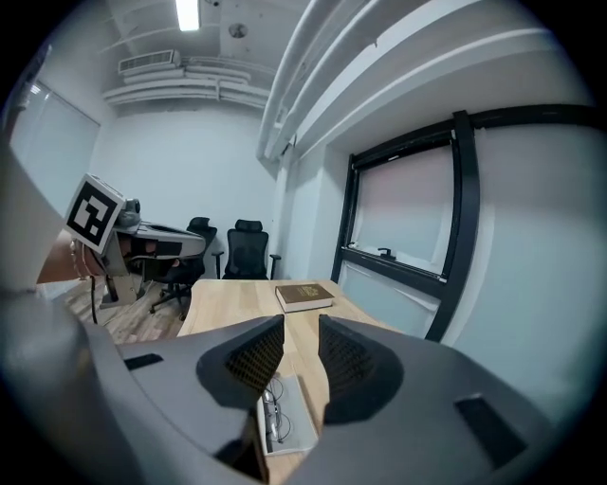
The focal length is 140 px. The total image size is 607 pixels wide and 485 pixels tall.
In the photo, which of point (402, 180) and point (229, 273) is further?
point (229, 273)

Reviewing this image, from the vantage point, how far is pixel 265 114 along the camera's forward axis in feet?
3.00

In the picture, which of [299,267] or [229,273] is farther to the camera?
[229,273]

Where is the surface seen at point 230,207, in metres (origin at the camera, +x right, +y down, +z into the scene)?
(-0.928, -0.476, 1.705)

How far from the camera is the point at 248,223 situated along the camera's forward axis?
167.3 centimetres

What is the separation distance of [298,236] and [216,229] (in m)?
0.99

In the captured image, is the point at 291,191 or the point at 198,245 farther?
the point at 291,191

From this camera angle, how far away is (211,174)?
154.5cm

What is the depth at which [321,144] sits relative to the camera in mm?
1115

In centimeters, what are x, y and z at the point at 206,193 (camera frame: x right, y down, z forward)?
(-122.6, -64.9, 156.3)

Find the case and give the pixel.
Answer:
(293, 432)

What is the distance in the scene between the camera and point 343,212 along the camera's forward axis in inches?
45.83

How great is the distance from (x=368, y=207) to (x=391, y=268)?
500 mm

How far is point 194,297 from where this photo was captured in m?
0.47

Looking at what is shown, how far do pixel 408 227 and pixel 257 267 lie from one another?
149.0 cm

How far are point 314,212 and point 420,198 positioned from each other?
74.2 cm

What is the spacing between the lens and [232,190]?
5.510 ft

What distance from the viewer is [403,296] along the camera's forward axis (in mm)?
707
